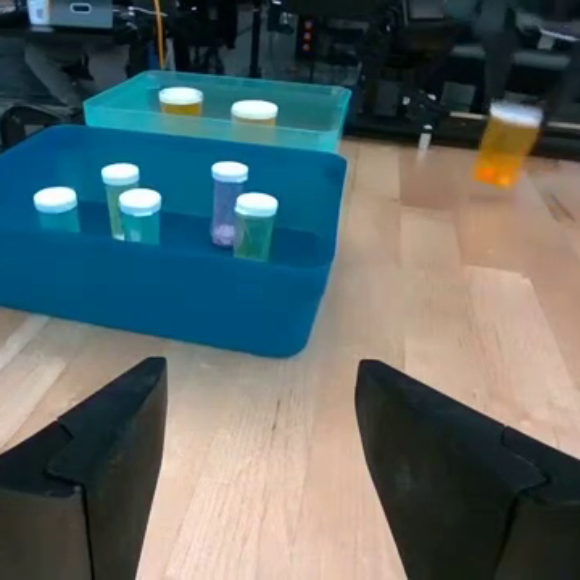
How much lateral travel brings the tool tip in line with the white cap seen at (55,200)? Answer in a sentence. Lining my fingers up with the white cap seen at (55,200) takes a sideways move of 11.5 cm left.
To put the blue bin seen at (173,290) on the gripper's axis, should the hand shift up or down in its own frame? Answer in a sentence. In the gripper frame, the vertical direction toward the blue bin seen at (173,290) is down.
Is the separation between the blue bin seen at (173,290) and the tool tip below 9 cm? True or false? false
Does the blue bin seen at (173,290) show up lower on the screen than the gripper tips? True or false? False.
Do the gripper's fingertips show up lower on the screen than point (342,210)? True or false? True.
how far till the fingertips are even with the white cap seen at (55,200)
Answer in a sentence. Along the tool axis, the white cap seen at (55,200) sits beyond the tool tip by 24.2 cm.
